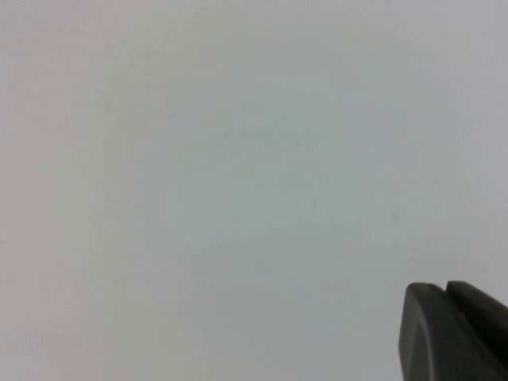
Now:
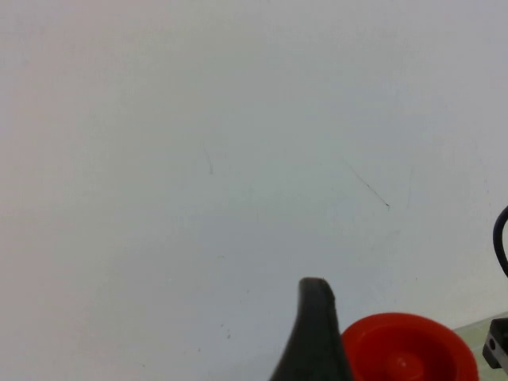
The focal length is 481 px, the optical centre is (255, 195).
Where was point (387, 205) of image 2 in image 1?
out of view
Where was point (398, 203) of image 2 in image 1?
out of view
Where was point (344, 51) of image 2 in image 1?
out of view
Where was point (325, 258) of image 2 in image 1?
out of view
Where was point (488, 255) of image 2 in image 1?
out of view
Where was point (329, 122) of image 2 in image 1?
out of view
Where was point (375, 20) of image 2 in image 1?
out of view
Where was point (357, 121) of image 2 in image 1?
out of view
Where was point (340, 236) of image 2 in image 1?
out of view
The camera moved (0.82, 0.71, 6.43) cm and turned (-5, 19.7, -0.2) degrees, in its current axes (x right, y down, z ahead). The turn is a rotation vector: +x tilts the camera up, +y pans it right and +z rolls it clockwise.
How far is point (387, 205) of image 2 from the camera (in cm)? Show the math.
Match in image 1: out of view, so can't triangulate
Estimated depth: about 65.9 cm
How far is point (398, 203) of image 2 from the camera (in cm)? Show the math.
Match in image 1: out of view, so can't triangulate
Estimated depth: about 66.4 cm
